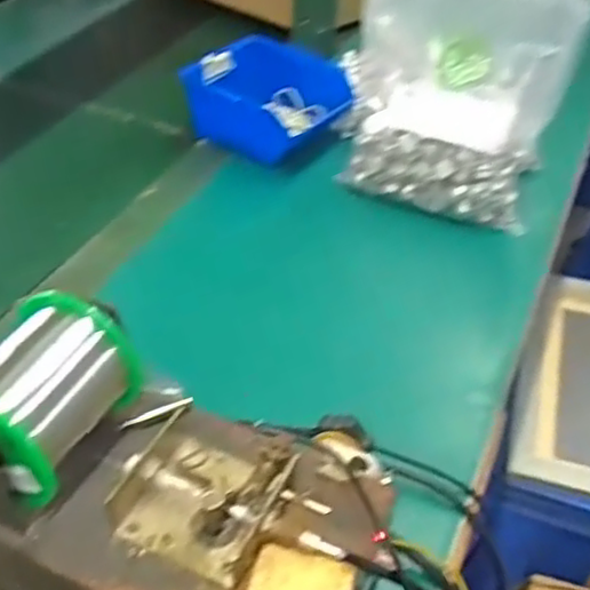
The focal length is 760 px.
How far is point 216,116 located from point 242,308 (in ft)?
0.621

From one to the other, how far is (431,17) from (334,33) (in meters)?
0.265

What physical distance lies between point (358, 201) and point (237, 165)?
12.0cm

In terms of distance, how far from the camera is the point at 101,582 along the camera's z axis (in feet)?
1.038

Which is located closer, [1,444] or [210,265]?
[1,444]

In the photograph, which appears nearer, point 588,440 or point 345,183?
point 345,183

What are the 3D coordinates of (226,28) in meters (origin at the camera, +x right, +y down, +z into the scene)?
(-0.087, -0.337, 0.991)

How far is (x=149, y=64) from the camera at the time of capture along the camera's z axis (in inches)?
39.28

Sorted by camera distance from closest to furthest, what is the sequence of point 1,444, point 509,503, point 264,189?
point 1,444
point 264,189
point 509,503

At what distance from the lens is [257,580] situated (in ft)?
1.030

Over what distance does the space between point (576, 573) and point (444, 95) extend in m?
0.622

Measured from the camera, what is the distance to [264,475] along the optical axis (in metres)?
0.346

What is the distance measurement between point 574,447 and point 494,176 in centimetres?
73.1

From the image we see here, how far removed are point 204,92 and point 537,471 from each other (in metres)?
0.612

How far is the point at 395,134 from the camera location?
0.663 m

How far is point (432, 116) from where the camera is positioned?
0.678 meters

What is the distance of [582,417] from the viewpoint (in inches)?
47.61

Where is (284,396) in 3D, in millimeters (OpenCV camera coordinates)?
(-10, 91, 674)

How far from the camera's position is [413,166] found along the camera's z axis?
0.666m

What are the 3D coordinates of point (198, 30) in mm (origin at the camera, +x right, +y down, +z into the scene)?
(-125, -338, 1004)

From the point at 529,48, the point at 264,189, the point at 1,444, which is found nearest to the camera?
the point at 1,444

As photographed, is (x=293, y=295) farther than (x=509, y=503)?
No

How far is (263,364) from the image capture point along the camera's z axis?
677 millimetres
